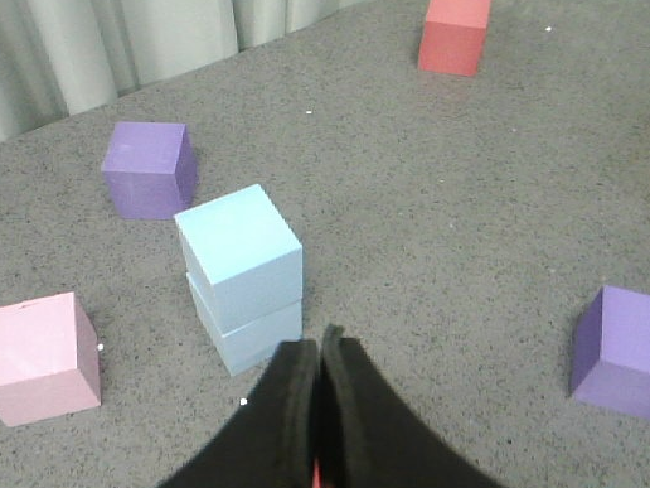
What is the distance between the camera and point [520, 135] (centimetres)? Leave out the unit.
61.2
Can you tell how far point [227, 283] is from the camera (centimetres)? Leave out the unit.
36.0
What depth does the camera see point [245, 177] at (centimetres)? Leave out the unit.
57.3
How far would I have to move to get from point [499, 85] to point [227, 283] in a straight line (centimetres)? Leave out the unit.
43.1
Point [116, 28] — depth (centimetres)? Leave out the unit.
62.7
Which one is deeper in the image, point [499, 85] or point [175, 418]?
point [499, 85]
